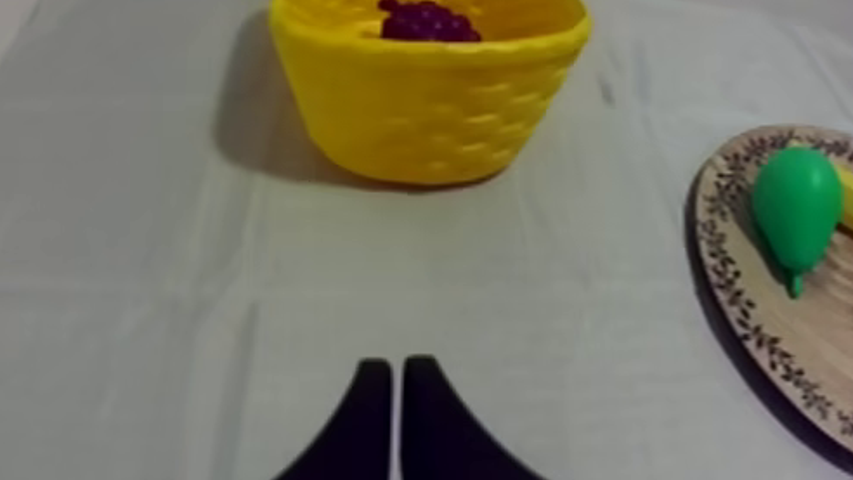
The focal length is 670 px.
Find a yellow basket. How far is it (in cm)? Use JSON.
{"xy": [422, 110], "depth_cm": 36.8}
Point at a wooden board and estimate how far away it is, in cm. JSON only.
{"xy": [846, 345], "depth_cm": 34.9}
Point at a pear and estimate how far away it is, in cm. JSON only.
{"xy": [798, 196], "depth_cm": 36.6}
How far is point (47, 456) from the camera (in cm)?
29.6
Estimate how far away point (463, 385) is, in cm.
33.6
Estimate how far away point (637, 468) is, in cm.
30.3
